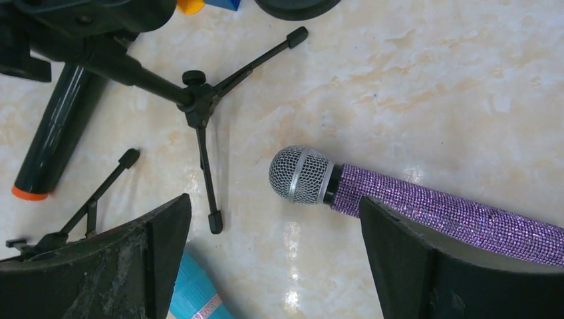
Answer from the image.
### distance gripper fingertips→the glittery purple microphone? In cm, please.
Approx. 7.7 centimetres

